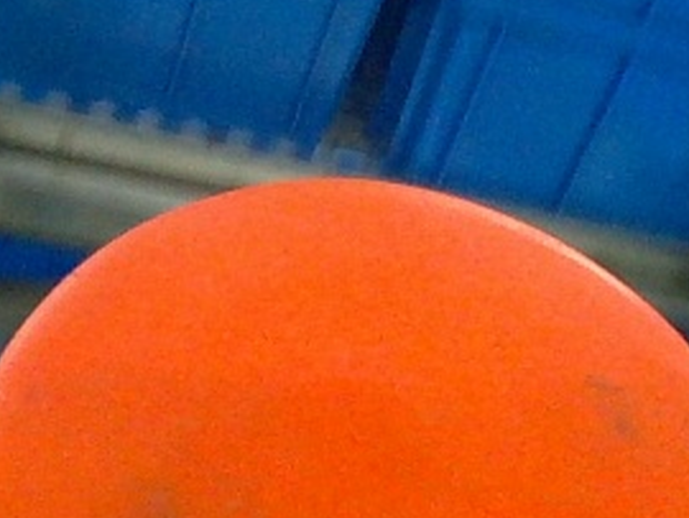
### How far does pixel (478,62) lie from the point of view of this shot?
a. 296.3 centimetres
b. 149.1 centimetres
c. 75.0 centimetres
c.

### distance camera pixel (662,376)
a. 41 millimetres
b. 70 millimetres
b.

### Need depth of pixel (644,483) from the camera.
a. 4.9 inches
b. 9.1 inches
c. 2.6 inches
c.

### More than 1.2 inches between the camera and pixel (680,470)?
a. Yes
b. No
a.

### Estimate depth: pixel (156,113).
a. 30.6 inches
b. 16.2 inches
a.

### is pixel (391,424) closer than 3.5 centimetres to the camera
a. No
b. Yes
a.

